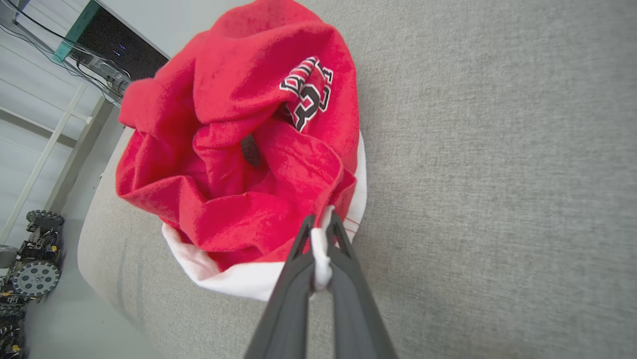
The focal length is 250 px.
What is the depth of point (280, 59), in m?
0.128
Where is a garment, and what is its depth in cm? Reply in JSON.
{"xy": [257, 80], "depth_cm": 12.6}
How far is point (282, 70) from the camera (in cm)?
13.1
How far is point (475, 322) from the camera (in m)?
0.101
